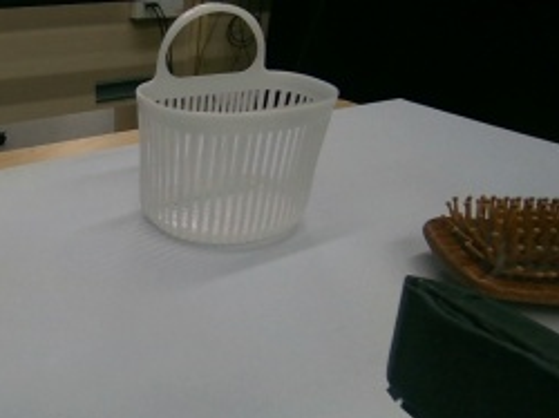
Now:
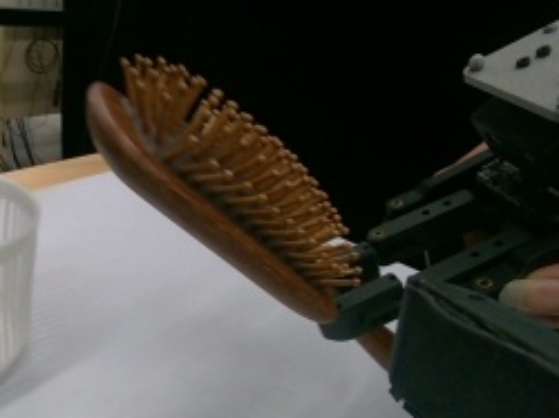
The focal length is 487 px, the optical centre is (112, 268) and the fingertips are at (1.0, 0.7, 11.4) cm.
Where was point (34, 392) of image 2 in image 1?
[313, 250]
